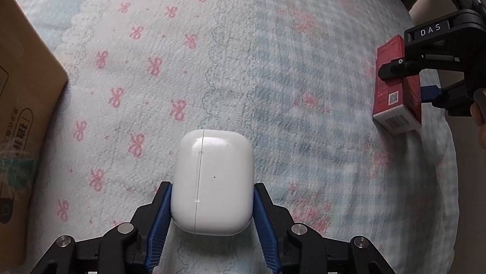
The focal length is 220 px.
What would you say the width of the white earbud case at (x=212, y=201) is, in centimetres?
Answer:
4 cm
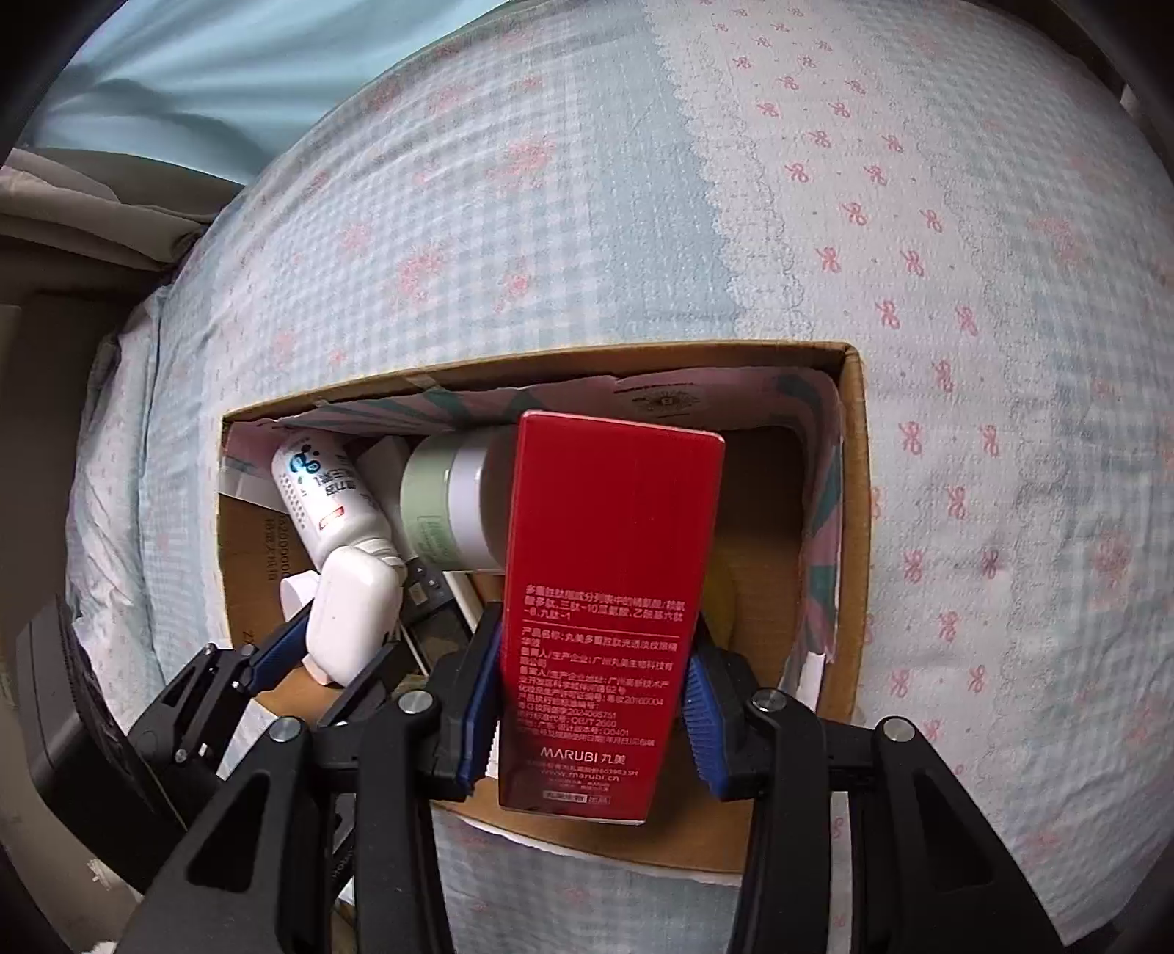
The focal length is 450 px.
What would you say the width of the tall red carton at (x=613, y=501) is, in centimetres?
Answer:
4 cm
